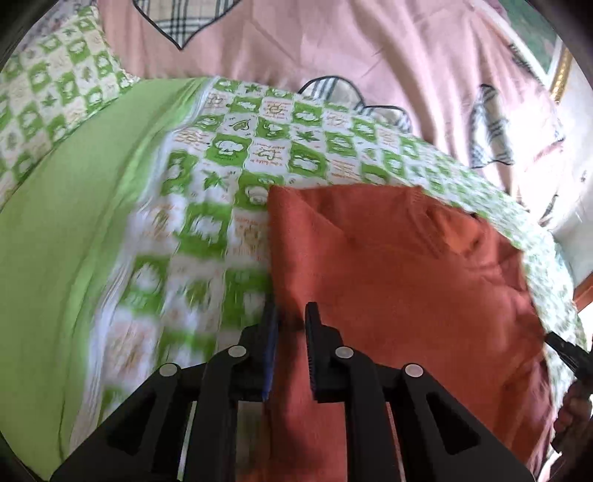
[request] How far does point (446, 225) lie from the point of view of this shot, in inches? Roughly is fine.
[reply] 9 inches
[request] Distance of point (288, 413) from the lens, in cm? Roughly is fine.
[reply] 10 centimeters
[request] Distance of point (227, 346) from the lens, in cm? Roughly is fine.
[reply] 13 centimeters
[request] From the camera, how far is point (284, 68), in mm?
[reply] 260 millimeters
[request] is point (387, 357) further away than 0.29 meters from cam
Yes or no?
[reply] no
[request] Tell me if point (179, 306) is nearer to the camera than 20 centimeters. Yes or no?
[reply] yes
